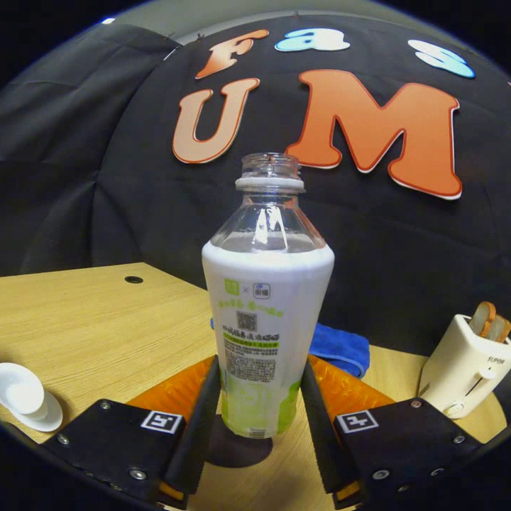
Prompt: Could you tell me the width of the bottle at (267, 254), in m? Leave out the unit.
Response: 0.050

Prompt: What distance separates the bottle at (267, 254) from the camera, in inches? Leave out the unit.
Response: 3.3

